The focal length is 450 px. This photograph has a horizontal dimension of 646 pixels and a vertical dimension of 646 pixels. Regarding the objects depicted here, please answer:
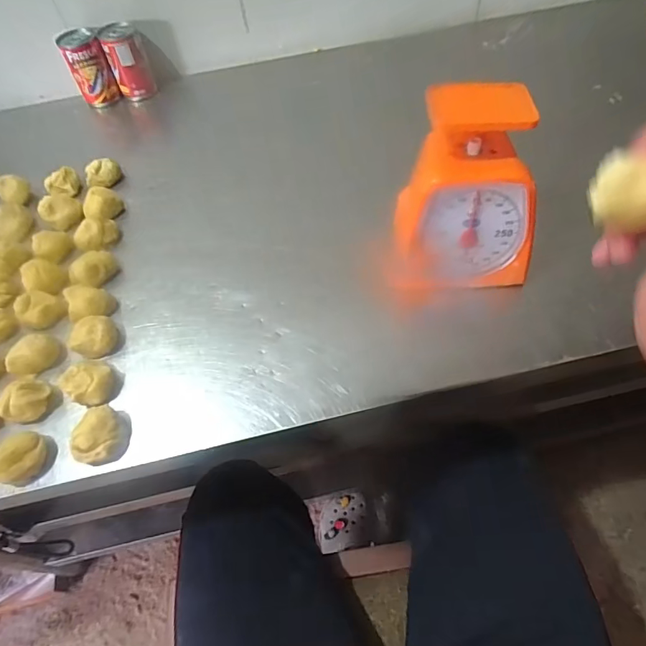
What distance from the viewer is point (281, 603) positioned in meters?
0.500

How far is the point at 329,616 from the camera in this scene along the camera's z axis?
50.3 centimetres

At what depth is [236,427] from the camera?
394 mm

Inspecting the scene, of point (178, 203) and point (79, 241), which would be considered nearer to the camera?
point (79, 241)

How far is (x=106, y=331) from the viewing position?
0.427 m

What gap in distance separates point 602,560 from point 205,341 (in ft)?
3.434

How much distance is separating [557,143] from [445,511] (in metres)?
0.523

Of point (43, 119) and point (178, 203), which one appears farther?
point (43, 119)

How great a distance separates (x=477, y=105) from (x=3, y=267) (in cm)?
50.0

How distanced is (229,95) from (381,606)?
74.1cm

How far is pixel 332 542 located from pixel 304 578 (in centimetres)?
50.0

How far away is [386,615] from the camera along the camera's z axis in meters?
0.564

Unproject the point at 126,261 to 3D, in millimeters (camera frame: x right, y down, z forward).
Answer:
(-220, -68, 504)

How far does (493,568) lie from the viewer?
0.494 meters

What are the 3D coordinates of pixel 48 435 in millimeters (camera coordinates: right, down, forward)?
(-235, 96, 386)

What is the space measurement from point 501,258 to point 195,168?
1.308 ft

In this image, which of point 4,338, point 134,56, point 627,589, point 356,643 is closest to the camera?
point 4,338

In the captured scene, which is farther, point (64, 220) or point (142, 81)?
point (142, 81)

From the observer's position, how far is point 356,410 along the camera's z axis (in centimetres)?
39.3

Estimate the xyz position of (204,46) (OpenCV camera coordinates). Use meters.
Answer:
(-0.176, -0.411, 0.672)

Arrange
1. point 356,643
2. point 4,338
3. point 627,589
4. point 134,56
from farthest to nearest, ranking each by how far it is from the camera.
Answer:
point 627,589
point 134,56
point 356,643
point 4,338

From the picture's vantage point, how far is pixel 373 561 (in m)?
0.977

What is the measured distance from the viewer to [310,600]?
0.507 meters
